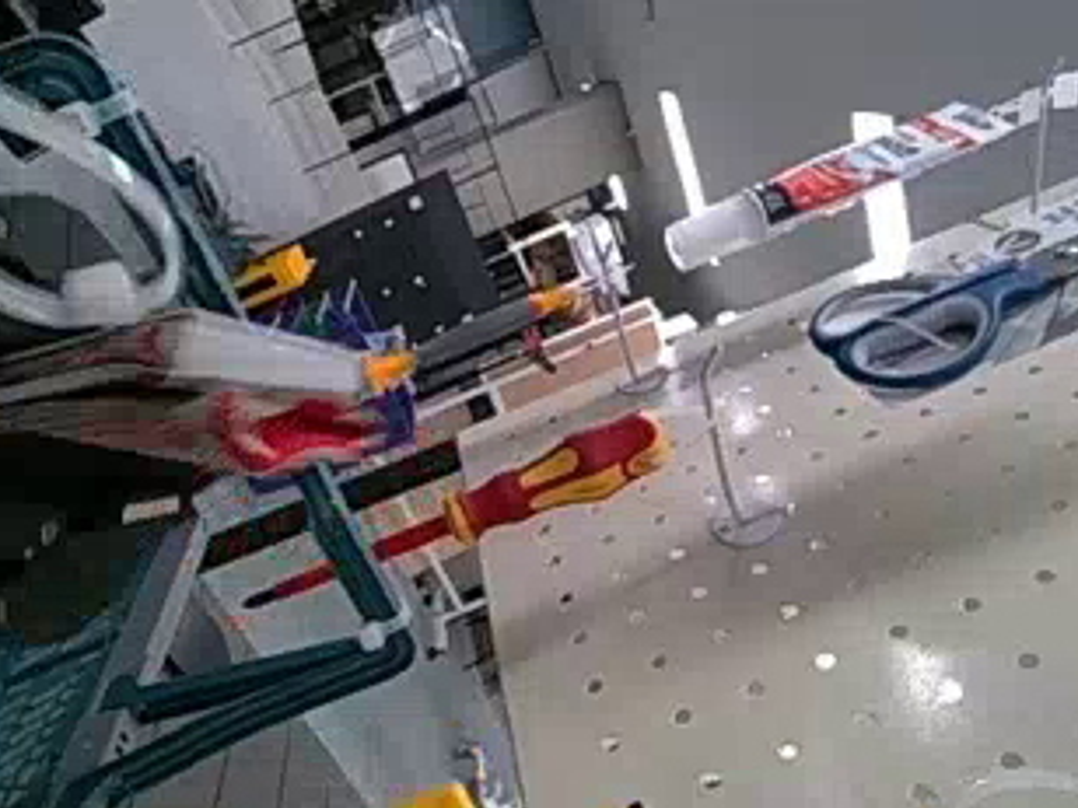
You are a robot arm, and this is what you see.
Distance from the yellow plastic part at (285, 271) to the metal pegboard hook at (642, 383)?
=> About 2419 mm, straight-line.
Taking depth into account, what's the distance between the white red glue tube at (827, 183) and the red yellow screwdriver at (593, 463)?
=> The distance is about 265 mm.
